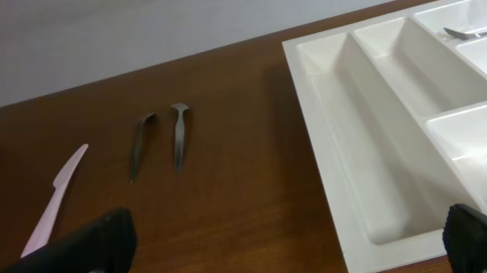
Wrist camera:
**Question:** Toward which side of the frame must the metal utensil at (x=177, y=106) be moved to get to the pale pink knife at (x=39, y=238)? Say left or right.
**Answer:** left

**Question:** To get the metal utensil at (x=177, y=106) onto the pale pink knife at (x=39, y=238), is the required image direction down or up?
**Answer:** down

